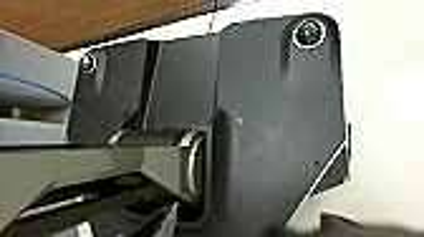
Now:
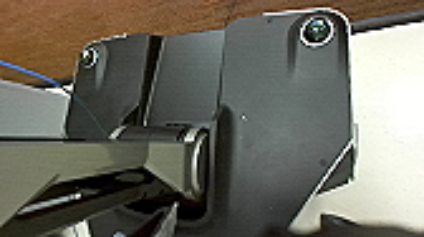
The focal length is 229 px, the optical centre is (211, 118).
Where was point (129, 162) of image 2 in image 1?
[126, 167]
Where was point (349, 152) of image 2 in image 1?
[341, 154]
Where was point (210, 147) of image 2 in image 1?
[207, 149]
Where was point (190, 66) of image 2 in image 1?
[187, 71]
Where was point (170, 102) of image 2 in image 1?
[168, 106]
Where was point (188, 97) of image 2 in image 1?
[185, 100]
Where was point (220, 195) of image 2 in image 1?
[218, 197]
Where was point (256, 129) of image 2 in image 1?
[251, 132]
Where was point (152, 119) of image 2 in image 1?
[152, 122]
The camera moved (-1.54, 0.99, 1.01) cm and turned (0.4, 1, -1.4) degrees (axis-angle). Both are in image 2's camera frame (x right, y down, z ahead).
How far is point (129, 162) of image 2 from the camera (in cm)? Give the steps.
Match in image 1: (126, 167)
Lens distortion: small
Without the rotation = (126, 167) rotated by (-0.4, -1, 1.4) degrees = (120, 167)
Parallax in x = 120 - 129 = -9 px, too small to triangulate
Depth ≈ 25.2 cm
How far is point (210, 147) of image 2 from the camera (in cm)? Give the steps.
Match in image 1: (207, 149)
Lens distortion: small
Without the rotation = (207, 149) rotated by (-0.4, -1, 1.4) degrees = (202, 150)
Parallax in x = 202 - 210 = -8 px, too small to triangulate
Depth ≈ 39.1 cm
